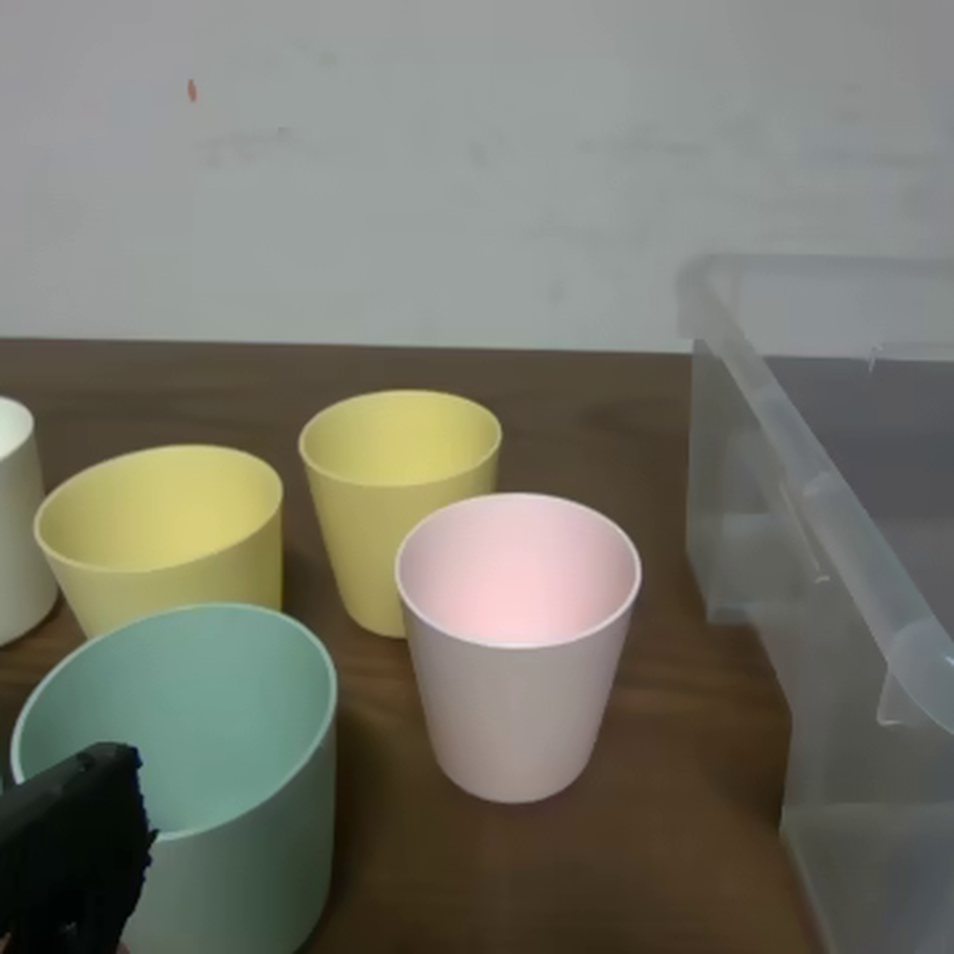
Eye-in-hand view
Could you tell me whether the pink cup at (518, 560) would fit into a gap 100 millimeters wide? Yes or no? yes
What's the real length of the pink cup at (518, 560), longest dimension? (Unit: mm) 99 millimeters.
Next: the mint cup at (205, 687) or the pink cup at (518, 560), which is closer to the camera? That's the mint cup.
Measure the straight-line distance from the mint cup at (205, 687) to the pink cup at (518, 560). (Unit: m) Best guess: 0.109 meters.
